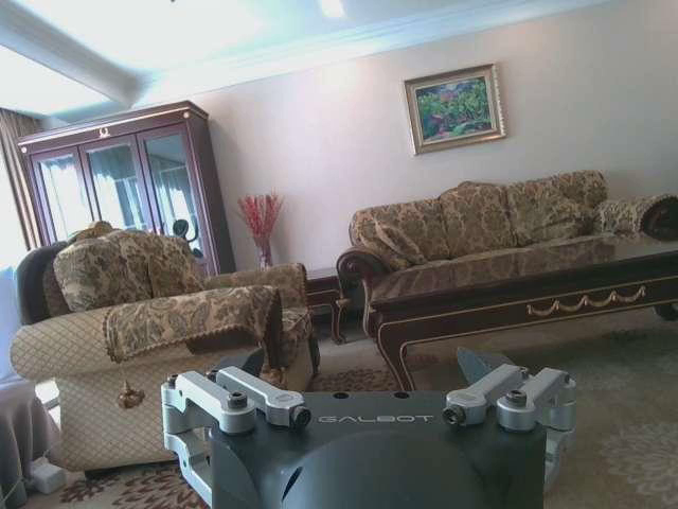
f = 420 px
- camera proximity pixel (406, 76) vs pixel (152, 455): Pixel (152, 455).
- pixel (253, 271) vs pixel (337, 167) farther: Pixel (337, 167).
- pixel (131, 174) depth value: 345 cm.
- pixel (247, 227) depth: 379 cm.
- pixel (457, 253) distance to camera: 333 cm.
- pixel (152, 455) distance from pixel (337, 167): 272 cm.
